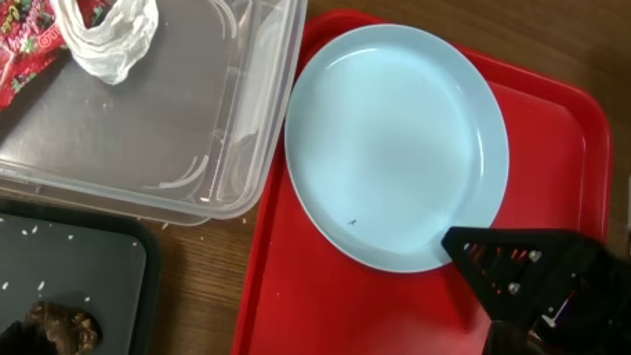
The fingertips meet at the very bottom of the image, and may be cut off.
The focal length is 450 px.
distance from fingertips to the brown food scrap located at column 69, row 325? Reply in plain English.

approx 21.3 centimeters

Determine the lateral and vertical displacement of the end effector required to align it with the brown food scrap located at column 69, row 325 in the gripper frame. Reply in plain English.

The gripper should go 11.8 centimeters left and 11.9 centimeters down.

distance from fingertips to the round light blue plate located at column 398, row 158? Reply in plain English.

approx 27.8 centimeters

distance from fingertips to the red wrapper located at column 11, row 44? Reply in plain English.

approx 26.5 centimeters

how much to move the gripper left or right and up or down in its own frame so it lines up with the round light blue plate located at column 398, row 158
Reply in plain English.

It's 10.1 centimeters right and 6.1 centimeters down.

